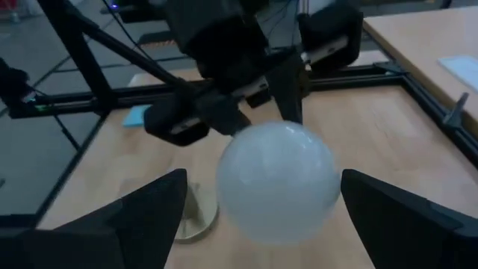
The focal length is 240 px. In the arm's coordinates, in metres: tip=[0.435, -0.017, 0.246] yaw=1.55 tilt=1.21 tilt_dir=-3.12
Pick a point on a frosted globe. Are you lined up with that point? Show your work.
Frosted globe: pixel (276, 181)
Going straight down, the gripper lands at: (264, 177)
Error right in the picture ≈ 0.005 m
Error up in the picture ≈ -0.007 m
Picture right, in the arm's axes = (cos(yaw), sin(yaw)) = (cos(1.55), sin(1.55)) = (0.021, 1.000)
Picture up, in the arm's axes = (-sin(yaw), cos(yaw)) = (-1.000, 0.021)
Move = error right · picture right + error up · picture up = 0.005 · (0.021, 1.000) + (-0.007) · (-1.000, 0.021) = (0.007, 0.005) m
Target = tip + move = (0.435, -0.017) + (0.007, 0.005) = (0.442, -0.012) m
Distance to move = √(0.007² + 0.005²) = 0.009 m
Lined up (within 0.02 m)? 0.009 < 0.02, so yes
